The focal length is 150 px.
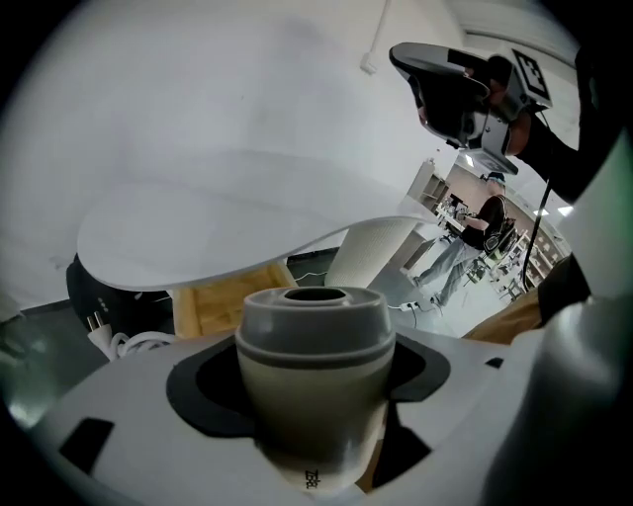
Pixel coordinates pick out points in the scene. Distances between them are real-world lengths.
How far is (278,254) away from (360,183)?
57.3cm

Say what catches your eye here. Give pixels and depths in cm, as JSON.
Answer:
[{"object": "white round table", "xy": [198, 233], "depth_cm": 18.3}]

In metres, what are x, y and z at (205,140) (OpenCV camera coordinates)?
(-0.416, -0.428, 0.410)

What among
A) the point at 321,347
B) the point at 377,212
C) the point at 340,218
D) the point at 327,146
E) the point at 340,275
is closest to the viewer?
the point at 321,347

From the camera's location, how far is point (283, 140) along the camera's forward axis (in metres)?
0.564

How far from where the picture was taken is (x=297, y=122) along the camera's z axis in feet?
1.718

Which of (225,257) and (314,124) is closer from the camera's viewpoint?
(225,257)

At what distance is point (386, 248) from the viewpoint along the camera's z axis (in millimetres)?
679

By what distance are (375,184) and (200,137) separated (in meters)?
0.802

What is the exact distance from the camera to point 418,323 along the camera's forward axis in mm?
974

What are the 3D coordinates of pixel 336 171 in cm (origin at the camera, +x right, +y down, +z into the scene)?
(10.3, -38.8, 65.2)

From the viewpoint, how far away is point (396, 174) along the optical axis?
1.051 meters

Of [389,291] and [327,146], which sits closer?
[327,146]

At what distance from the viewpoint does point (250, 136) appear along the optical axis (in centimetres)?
48.9

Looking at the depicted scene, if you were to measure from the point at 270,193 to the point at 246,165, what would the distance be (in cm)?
21.1

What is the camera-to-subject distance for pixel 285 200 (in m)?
0.300

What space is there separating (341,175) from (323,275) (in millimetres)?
737

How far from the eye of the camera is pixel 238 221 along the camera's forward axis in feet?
0.712
